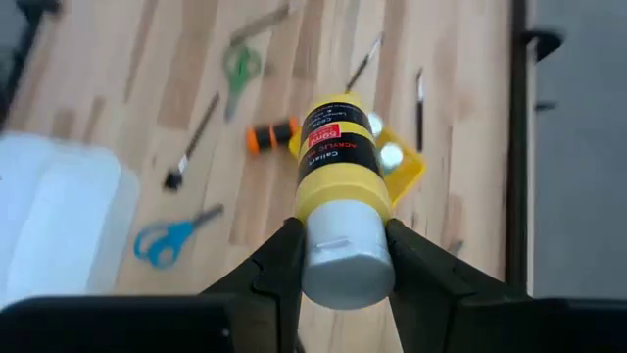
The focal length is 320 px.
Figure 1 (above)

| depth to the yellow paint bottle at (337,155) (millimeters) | 110 |
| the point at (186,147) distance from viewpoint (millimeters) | 445 |
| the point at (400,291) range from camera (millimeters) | 84 |
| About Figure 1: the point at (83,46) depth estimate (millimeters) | 453 |
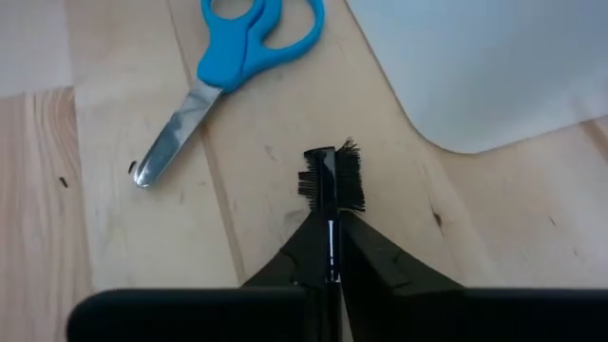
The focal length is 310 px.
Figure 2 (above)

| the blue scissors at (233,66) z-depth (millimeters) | 111 |
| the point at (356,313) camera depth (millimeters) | 78 |
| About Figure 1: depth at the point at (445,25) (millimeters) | 535 |
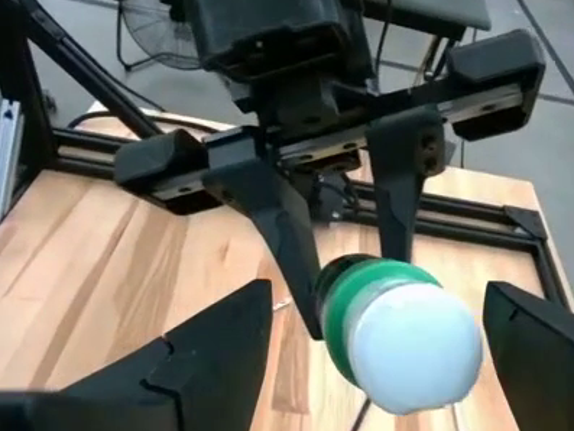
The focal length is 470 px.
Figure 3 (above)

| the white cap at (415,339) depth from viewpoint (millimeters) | 94 |
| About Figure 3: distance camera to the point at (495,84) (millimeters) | 172 |
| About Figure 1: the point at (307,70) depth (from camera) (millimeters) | 489 |
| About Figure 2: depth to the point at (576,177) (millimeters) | 116 |
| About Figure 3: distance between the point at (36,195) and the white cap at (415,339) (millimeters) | 659 |
